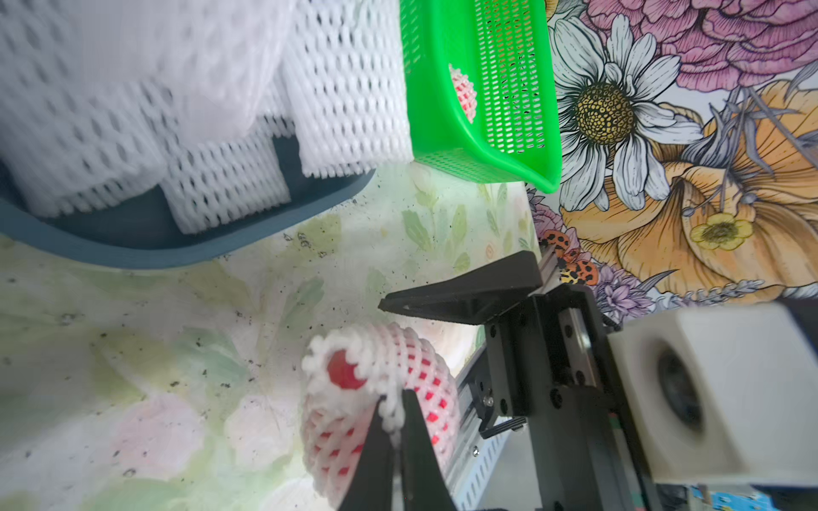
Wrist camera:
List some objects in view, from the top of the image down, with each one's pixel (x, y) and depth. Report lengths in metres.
green plastic basket: [502, 46], 0.403 m
white foam net sleeve: [218, 59], 0.088 m
white foam net sleeve: [343, 64], 0.137 m
white foam net sleeve: [275, 105], 0.141 m
white foam net sleeve: [205, 185], 0.139 m

